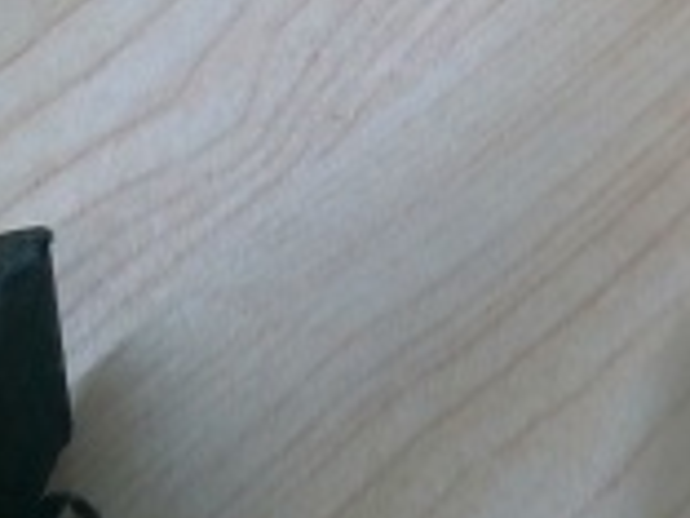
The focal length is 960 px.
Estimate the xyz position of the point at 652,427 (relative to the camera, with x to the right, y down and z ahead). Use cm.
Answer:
(3.3, 1.8, 10.1)

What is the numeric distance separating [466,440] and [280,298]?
0.026 m

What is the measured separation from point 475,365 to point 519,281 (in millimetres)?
11

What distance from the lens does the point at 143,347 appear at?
10.5cm

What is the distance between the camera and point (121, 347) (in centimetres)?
10.5

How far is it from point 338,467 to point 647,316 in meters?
0.038

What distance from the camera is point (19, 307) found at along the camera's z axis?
8.2 centimetres

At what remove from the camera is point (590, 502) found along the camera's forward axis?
98 millimetres

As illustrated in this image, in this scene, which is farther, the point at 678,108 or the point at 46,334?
the point at 678,108

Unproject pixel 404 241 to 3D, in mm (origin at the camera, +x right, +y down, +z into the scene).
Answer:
(7, -2, 111)

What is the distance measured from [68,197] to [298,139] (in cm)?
2.8

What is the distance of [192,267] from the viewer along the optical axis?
109 mm

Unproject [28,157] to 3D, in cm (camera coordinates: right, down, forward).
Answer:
(-3.8, -1.2, 11.6)

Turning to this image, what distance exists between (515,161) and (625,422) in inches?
1.32

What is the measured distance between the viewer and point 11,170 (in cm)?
11.5

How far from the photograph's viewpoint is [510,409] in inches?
4.01

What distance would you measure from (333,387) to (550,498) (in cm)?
2.5

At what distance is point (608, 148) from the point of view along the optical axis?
11.6 centimetres

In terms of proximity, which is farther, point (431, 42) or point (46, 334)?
point (431, 42)

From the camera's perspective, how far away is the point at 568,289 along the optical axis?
10.8 centimetres
